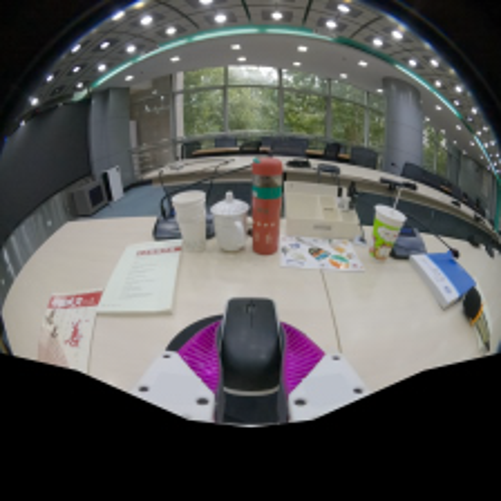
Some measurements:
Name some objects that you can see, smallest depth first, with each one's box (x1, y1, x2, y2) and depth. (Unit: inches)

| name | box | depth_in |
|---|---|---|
| red thermos bottle | [253, 157, 282, 255] | 14.6 |
| white paper cup | [369, 206, 407, 262] | 14.8 |
| white paper document | [98, 239, 181, 313] | 15.0 |
| white lidded mug | [210, 192, 248, 250] | 16.5 |
| white paper cup | [179, 217, 206, 253] | 18.1 |
| colorful sticker sheet | [280, 237, 365, 271] | 19.1 |
| black desk microphone | [152, 166, 250, 239] | 21.6 |
| beige box | [284, 181, 360, 239] | 21.7 |

